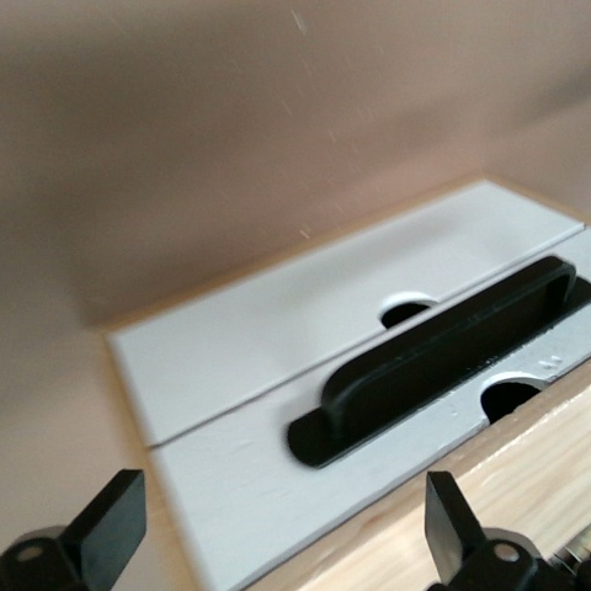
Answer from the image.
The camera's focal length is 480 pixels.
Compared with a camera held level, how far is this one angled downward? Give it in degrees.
45

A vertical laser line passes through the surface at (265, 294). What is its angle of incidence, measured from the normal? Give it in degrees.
90

